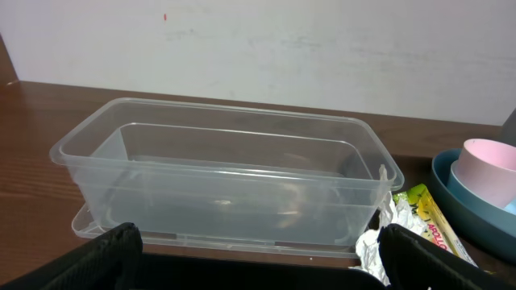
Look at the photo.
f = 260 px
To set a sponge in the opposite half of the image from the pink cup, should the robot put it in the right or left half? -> left
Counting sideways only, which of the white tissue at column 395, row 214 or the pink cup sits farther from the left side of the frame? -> the pink cup
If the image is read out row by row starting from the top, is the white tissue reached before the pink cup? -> no
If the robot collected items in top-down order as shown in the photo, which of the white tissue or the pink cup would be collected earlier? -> the pink cup
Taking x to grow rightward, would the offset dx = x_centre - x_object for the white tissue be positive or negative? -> negative
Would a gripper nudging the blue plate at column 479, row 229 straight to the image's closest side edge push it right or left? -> right
